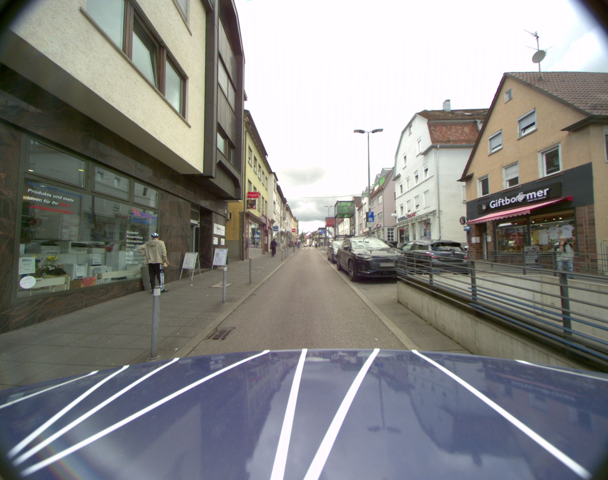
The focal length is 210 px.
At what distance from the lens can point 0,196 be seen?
3.30 meters

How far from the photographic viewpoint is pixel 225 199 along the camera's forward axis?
36.4 ft

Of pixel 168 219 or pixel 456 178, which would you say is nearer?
pixel 168 219

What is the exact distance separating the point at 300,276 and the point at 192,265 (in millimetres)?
4588

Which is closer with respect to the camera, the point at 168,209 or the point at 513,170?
the point at 168,209

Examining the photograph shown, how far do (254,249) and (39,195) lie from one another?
50.3 feet

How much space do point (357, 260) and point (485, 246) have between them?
14140mm

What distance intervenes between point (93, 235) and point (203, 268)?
4.18m

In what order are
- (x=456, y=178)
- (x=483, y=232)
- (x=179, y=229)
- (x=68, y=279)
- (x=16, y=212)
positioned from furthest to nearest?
(x=456, y=178) > (x=483, y=232) > (x=179, y=229) > (x=68, y=279) > (x=16, y=212)

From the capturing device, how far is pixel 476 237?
15699 mm

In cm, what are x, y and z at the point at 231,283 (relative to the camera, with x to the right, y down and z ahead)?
(-284, 160, 820)

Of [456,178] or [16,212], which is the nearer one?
[16,212]

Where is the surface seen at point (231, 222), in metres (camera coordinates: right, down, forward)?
(-5.32, -1.42, 15.37)

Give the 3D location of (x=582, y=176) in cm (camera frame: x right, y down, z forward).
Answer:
(1226, -290, 943)

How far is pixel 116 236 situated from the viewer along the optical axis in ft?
27.8

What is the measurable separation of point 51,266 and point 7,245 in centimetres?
179

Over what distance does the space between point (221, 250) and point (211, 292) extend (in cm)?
530

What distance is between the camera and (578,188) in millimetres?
9669

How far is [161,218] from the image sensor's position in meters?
6.97

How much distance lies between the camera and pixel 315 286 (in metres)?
7.73

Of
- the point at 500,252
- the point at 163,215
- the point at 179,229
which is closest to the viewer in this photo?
the point at 163,215

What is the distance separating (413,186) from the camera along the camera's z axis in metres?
25.1

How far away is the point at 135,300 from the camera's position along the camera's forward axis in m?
5.65
